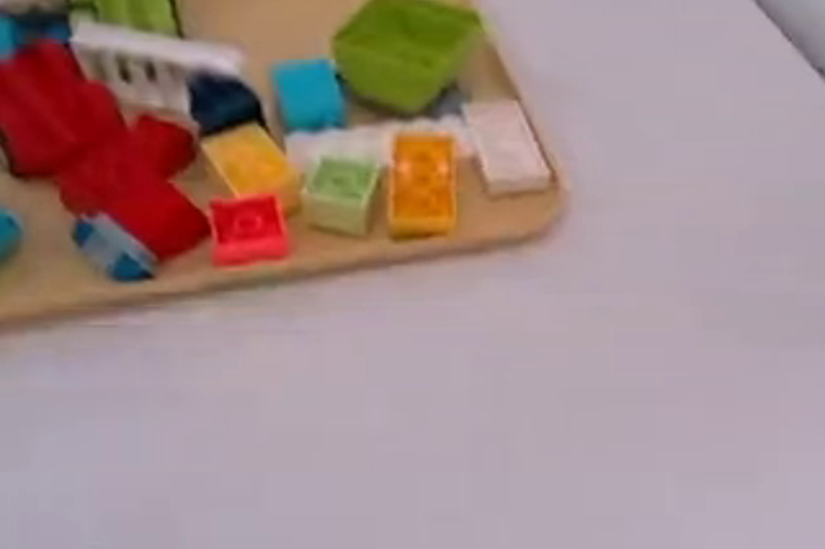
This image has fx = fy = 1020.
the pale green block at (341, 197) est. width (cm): 3.4
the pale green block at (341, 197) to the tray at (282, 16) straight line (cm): 19.9
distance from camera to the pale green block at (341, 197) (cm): 48.4
